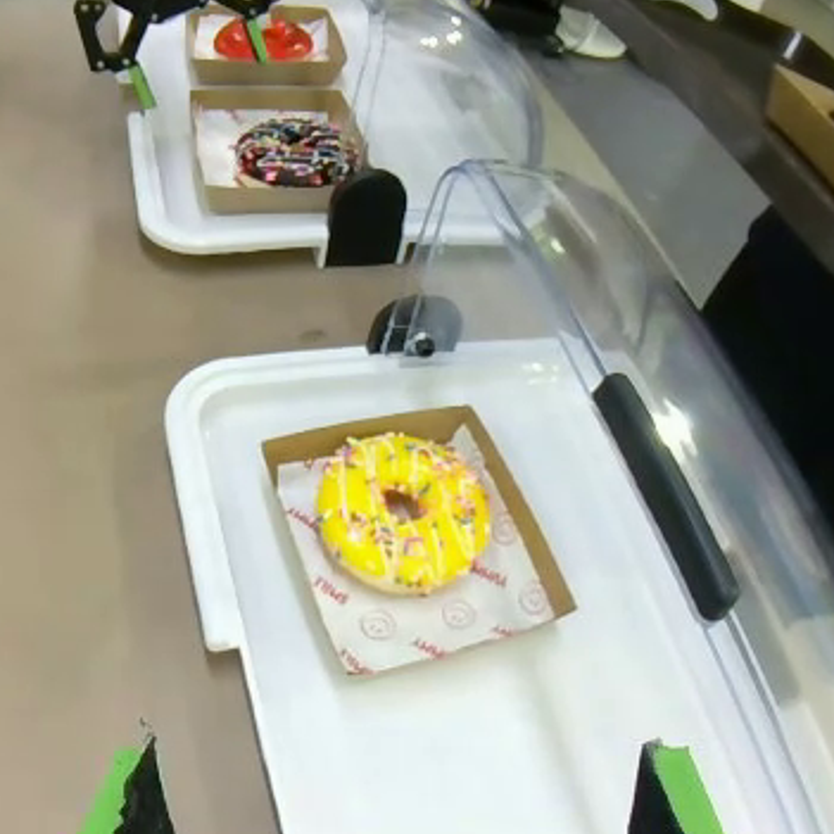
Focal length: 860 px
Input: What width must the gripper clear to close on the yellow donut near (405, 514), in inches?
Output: 3.6 in.
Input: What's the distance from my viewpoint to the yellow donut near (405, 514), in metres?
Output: 0.451 m.
